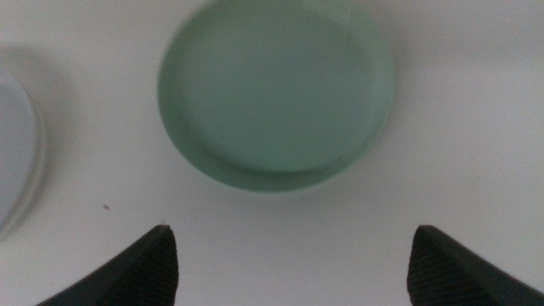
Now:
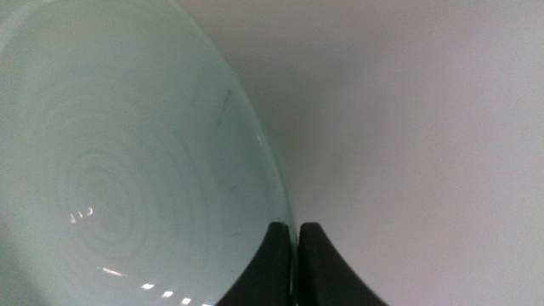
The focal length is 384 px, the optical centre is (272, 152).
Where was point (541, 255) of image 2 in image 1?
[489, 126]
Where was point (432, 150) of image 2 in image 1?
[426, 58]
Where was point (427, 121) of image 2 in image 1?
[425, 42]
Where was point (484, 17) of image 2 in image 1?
out of view
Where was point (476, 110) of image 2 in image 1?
[452, 40]
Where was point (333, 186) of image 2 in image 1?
[366, 71]
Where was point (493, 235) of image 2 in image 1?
[460, 109]
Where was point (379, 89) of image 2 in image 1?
[399, 22]
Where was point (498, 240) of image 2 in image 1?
[463, 113]
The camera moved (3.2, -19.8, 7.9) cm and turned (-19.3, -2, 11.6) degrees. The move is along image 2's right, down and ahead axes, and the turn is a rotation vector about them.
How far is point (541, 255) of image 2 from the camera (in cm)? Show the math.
In image 1: (489, 126)
Lens distortion: small
Without the rotation = (489, 126) rotated by (19.3, 2, -11.6) degrees = (507, -66)
Disparity in y = -66 − 255 = -321 px
Pixels from centre = -66 − 152 = -218 px
Depth = (focal length × move down − pixels from centre × move ahead) ÷ disparity = (384 × (-19.8) − (-218) × 7.9) ÷ (-321) = (-7603.2 − (-1722.2)) ÷ (-321) = -5881 ÷ (-321) = 18.3 cm
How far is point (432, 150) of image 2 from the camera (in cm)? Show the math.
In image 1: (426, 58)
Lens distortion: small
Without the rotation = (426, 58) rotated by (19.3, 2, -11.6) degrees = (430, -139)
Disparity in y = -139 − 150 = -289 px
Pixels from centre = -139 − 152 = -291 px
Depth = (focal length × move down − pixels from centre × move ahead) ÷ disparity = (384 × (-19.8) − (-291) × 7.9) ÷ (-289) = (-7603.2 − (-2298.9)) ÷ (-289) = -5304.3 ÷ (-289) = 18.4 cm
